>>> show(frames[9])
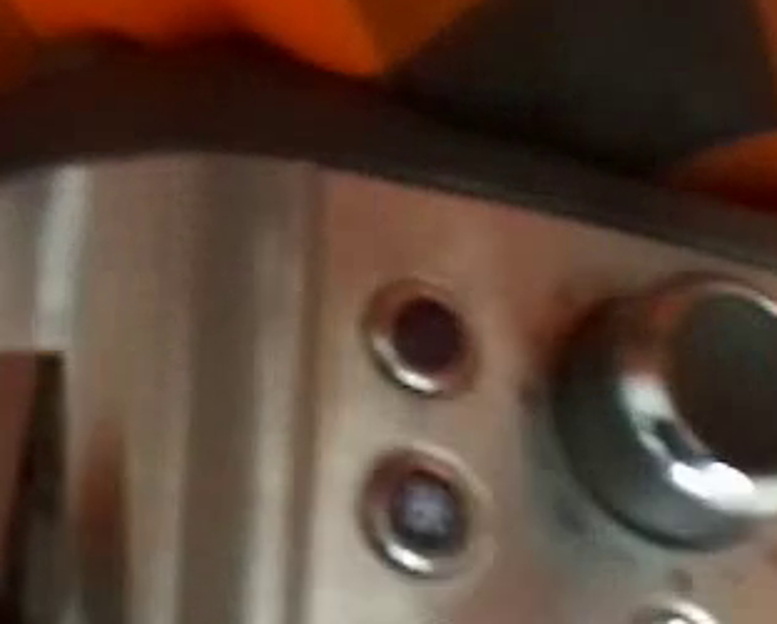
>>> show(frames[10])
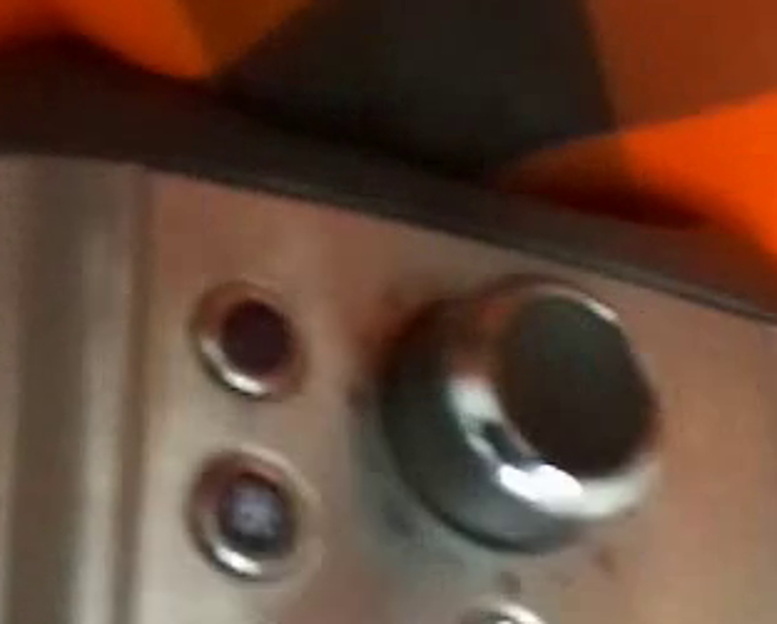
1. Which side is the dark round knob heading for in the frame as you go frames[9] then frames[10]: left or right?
Left
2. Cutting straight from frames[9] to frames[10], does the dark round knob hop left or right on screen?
Left
